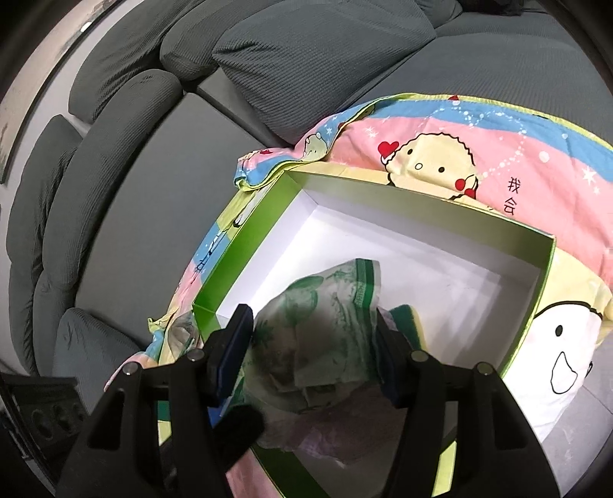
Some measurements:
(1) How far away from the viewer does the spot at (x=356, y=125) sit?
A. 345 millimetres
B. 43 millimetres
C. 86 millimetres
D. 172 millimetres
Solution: A
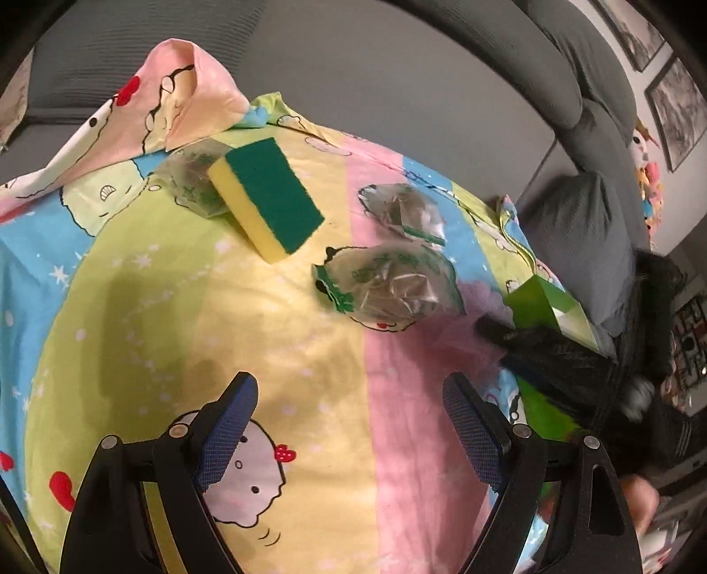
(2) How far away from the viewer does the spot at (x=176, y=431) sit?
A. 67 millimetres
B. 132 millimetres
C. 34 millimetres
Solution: A
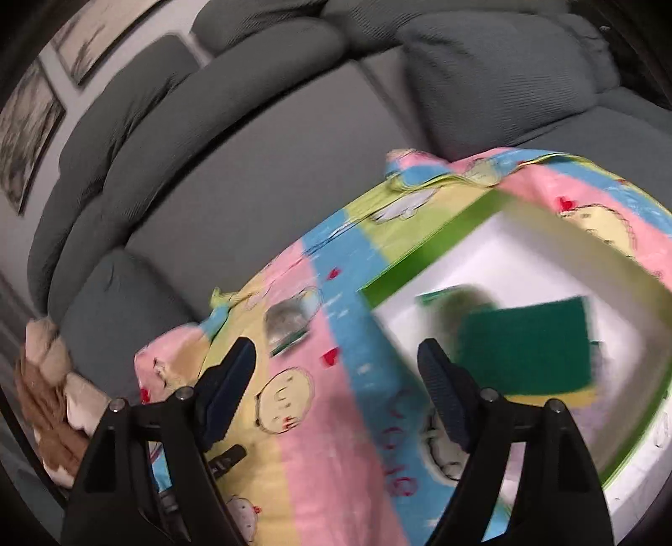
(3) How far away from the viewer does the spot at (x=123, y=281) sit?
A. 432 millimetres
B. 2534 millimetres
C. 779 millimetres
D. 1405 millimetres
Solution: A
